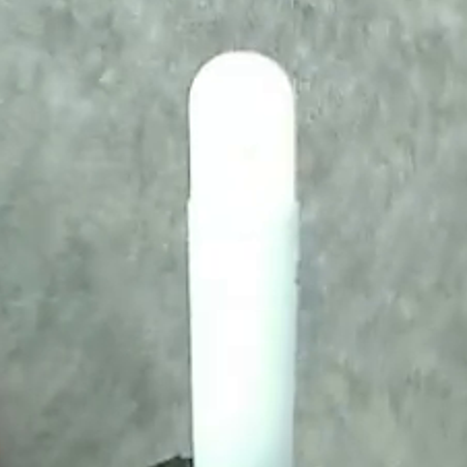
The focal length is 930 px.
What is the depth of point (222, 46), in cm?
22.6
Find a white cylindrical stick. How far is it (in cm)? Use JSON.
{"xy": [240, 104], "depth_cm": 10.6}
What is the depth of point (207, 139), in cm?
10.8
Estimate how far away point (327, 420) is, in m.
0.238
